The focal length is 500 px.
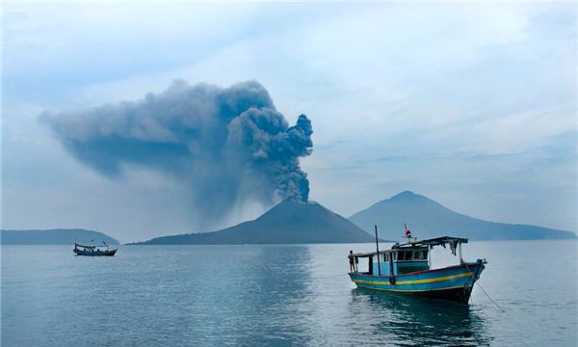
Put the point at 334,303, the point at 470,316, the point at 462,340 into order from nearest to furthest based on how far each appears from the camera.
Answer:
the point at 462,340, the point at 470,316, the point at 334,303

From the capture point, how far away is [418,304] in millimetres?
53562

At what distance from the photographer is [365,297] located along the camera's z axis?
62969 millimetres

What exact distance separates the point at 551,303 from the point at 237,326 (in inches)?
1512

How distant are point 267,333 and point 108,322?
16.9 m

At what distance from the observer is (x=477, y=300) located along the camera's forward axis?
60.1 m

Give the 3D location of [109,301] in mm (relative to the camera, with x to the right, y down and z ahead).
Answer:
(-23120, 16426, 64562)

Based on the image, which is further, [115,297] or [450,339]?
[115,297]

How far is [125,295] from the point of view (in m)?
70.4

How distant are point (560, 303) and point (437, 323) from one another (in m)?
24.1

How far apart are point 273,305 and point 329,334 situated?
18.7m

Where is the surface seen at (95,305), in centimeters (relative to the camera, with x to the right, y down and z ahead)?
(-2356, 1604, 6119)

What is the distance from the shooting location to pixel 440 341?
3762 cm

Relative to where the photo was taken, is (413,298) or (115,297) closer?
(413,298)

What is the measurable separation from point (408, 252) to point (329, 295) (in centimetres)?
1438

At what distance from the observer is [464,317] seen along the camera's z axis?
4731cm

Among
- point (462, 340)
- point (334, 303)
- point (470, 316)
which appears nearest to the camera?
point (462, 340)

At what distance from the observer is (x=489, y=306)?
5572 centimetres

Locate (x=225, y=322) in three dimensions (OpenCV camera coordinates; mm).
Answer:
(-5923, 13971, 47094)

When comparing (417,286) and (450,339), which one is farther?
(417,286)

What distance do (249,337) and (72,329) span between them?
17207 mm

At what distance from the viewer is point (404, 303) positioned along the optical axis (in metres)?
55.4

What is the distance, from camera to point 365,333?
135ft
